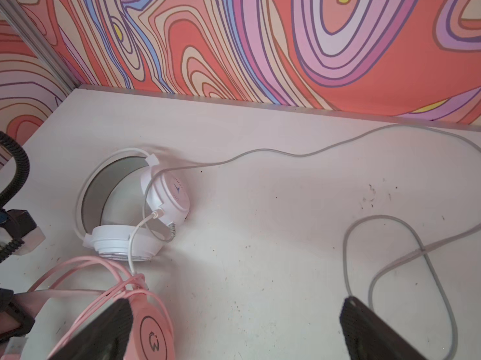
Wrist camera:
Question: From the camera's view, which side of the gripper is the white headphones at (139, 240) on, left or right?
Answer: Left.

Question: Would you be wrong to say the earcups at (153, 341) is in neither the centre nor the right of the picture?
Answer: No.

